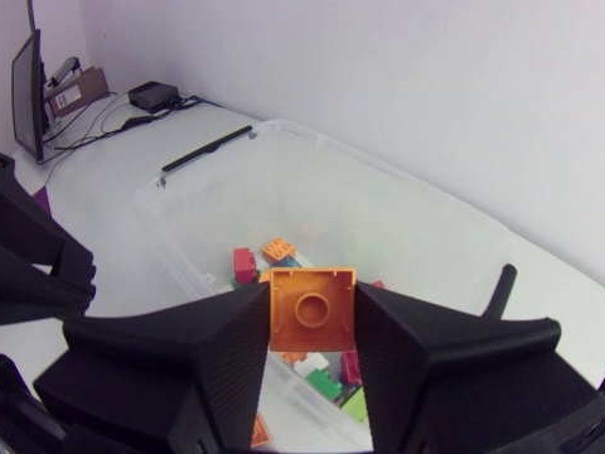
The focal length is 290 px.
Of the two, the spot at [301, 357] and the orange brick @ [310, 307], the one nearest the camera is the orange brick @ [310, 307].
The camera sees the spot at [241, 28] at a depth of 553mm.
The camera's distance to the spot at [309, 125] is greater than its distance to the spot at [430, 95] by 217mm.
